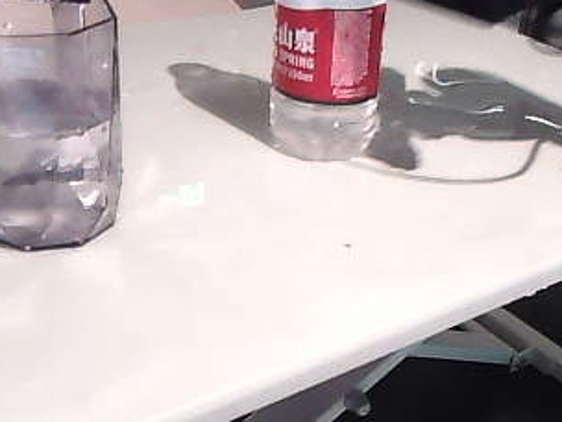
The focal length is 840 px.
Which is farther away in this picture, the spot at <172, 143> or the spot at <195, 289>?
the spot at <172, 143>
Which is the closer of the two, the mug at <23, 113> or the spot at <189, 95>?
the mug at <23, 113>
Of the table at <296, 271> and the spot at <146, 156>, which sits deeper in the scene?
the spot at <146, 156>
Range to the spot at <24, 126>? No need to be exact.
38 centimetres
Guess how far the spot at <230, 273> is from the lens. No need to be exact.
40 centimetres
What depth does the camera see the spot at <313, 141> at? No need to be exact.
51 centimetres
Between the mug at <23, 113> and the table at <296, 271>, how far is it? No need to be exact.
14 centimetres
